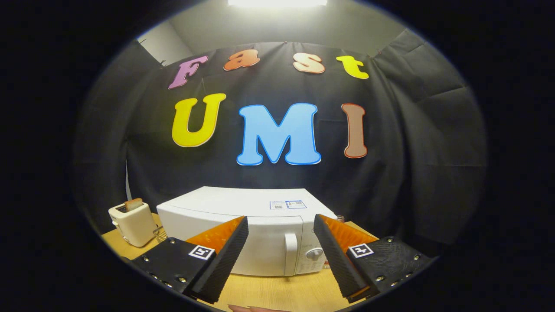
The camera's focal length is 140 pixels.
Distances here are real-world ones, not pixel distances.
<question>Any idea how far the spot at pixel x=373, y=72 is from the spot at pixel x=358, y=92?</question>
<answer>13.3 inches</answer>
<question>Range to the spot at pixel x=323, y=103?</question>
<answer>22.6 inches</answer>
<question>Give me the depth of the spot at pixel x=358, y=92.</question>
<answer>23.3 inches</answer>
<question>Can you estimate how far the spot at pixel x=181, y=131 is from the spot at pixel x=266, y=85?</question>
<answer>19.0 inches</answer>
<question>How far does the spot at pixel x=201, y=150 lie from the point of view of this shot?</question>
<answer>22.0 inches</answer>
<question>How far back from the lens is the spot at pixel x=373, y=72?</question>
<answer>23.9 inches</answer>
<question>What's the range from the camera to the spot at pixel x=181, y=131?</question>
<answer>21.7 inches</answer>
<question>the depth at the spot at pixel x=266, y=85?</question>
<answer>23.0 inches</answer>
